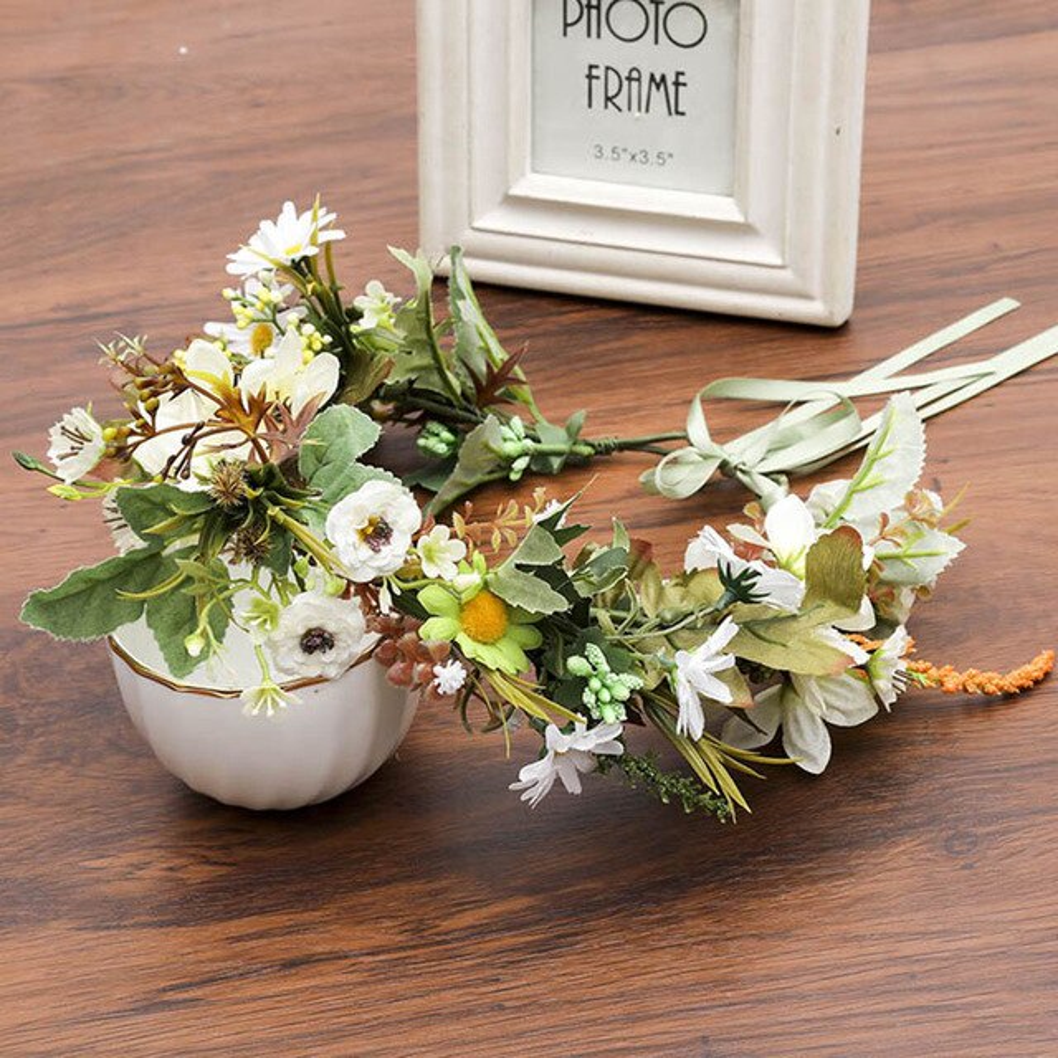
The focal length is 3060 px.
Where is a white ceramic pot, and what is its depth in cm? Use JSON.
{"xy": [260, 743], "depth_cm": 97.9}
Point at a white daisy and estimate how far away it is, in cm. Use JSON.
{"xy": [703, 678], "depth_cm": 95.7}
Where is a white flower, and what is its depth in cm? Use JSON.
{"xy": [804, 716], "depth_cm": 101.5}
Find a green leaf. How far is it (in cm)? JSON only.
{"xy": [98, 595], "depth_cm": 95.2}
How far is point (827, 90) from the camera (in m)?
1.244
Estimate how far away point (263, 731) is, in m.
0.976
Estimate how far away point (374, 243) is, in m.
1.377
